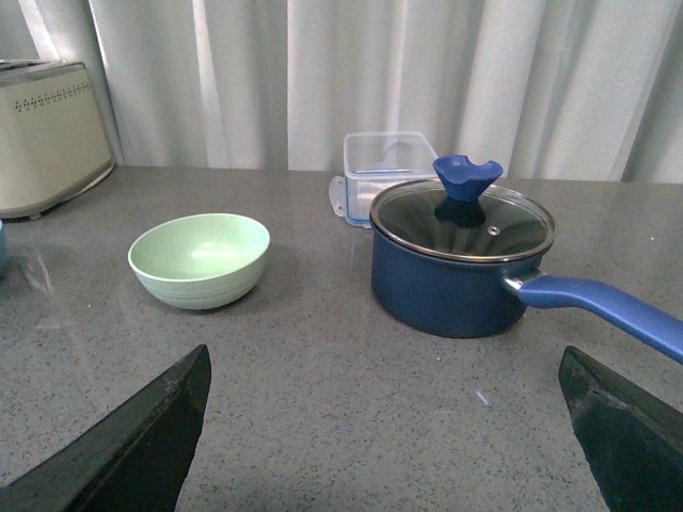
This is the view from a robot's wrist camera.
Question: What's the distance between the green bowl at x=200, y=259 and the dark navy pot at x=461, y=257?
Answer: Around 28.8 cm

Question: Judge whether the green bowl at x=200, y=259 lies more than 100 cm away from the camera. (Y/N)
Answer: N

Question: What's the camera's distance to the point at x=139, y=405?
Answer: Around 7.6 cm

